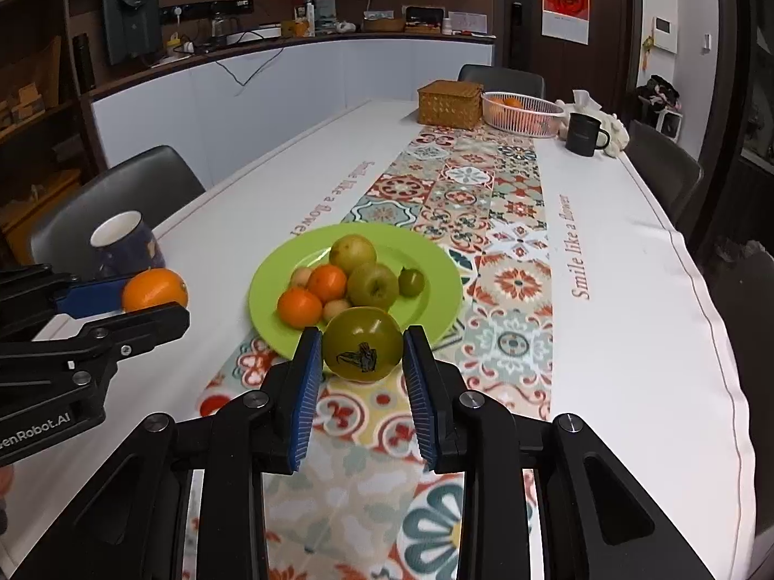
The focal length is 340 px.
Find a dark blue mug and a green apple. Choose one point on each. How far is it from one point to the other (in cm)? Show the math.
Dark blue mug: at (124, 242), depth ≈ 32.2 cm
Green apple: at (374, 287), depth ≈ 30.6 cm
Gap across the image ≈ 28.9 cm
Depth gap = 32.2 − 30.6 = 1.6 cm
Total distance = √(gap across the image² + depth gap²) = √(28.9² + 1.6²) = 28.9 cm
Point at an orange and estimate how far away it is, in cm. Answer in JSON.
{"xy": [154, 287], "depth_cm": 14.0}
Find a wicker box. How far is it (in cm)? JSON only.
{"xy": [450, 104], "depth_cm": 81.5}
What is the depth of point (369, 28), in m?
1.809
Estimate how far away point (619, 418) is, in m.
0.207
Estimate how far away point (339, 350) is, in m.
0.110
